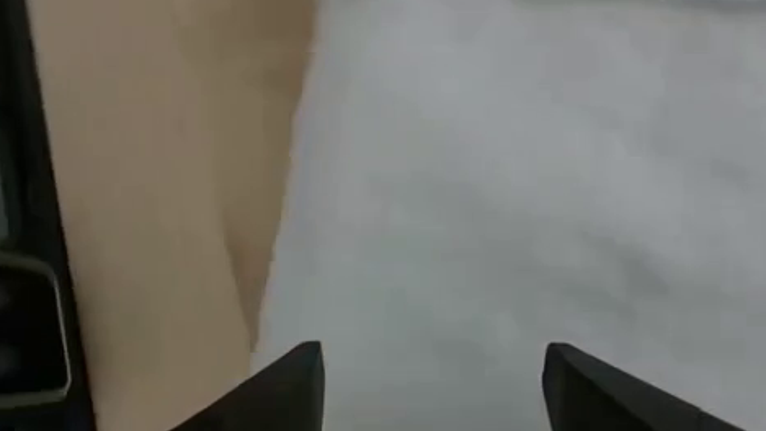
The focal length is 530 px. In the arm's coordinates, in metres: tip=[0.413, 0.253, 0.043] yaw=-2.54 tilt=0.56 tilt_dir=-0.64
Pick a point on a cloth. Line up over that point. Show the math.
Cloth: at (596, 177)
Going straight down, the gripper lands at: (451, 360)
Offset right in the picture: about 0.044 m
Offset up in the picture: about 0.053 m
Picture right, in the arm's axes = (cos(yaw), sin(yaw)) = (cos(-2.54), sin(-2.54)) = (-0.824, -0.566)
Picture up, in the arm's axes = (-sin(yaw), cos(yaw)) = (0.566, -0.824)
Move = offset right * picture right + offset up * picture up = 0.044 * (-0.824, -0.566) + 0.053 * (0.566, -0.824) = (-0.006, -0.069) m
Target = tip + move = (0.413, 0.253) + (-0.006, -0.069) = (0.407, 0.184) m
Length of the move = sqrt((-0.006)^2 + (-0.069)^2) = 0.069 m
Lined up to begin with (within 0.02 m)? 0.069 >= 0.02, so no
